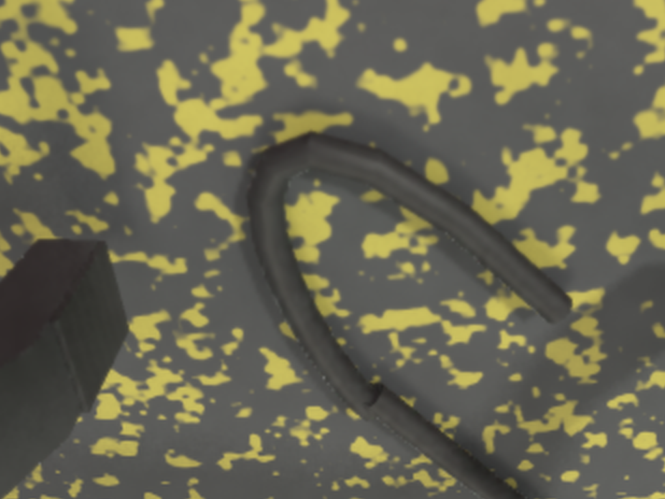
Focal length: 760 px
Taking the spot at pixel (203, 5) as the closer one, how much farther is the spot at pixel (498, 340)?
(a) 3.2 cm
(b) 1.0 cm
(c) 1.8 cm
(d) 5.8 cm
a
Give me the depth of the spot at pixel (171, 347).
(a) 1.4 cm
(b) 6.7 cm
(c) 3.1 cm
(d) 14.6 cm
d
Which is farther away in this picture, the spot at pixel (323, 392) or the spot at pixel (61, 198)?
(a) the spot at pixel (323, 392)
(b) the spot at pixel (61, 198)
a
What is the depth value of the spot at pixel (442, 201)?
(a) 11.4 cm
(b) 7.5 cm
a
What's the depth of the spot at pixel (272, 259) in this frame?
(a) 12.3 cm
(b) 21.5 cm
a
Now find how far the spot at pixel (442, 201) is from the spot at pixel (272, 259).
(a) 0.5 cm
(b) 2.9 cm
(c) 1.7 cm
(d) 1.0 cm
b
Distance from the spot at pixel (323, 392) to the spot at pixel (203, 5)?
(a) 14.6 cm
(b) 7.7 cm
b
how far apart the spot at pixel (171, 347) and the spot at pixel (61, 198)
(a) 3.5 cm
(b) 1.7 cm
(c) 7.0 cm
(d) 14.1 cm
a
